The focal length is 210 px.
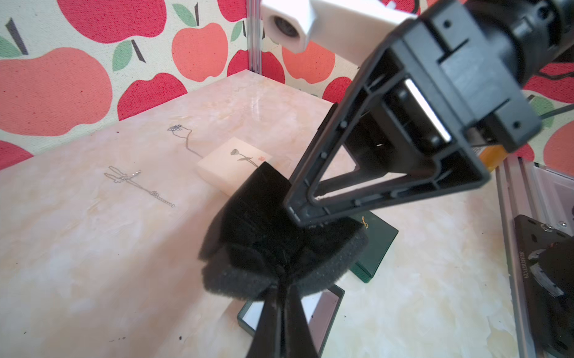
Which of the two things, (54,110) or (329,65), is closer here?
(54,110)

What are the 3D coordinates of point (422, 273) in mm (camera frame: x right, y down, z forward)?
(176, 116, 278)

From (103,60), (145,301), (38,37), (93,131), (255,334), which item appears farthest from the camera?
(93,131)

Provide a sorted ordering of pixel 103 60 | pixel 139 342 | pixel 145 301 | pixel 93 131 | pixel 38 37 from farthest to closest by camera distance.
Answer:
pixel 93 131, pixel 103 60, pixel 38 37, pixel 145 301, pixel 139 342

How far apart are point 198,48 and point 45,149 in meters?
0.396

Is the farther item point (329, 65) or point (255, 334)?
point (329, 65)

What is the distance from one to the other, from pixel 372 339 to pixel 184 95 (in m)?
0.594

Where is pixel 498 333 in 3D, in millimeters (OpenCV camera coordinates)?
(236, 162, 241)

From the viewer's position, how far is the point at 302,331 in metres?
0.067

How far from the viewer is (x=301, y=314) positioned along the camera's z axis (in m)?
0.074

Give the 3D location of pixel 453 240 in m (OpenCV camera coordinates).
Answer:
(0.247, 0.085, 0.316)

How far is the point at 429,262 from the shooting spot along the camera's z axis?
289 millimetres

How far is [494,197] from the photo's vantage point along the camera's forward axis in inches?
15.18

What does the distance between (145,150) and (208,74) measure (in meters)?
0.334

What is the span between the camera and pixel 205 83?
61.3cm

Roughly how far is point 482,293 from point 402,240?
0.101 metres

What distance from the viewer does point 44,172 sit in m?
0.325

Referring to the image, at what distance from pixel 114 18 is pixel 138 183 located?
1.058 ft

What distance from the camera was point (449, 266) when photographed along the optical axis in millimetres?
288

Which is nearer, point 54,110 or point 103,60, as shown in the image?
point 54,110

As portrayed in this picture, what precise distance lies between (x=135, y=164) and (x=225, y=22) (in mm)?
475

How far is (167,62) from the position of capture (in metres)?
0.499

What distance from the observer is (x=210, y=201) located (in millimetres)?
319
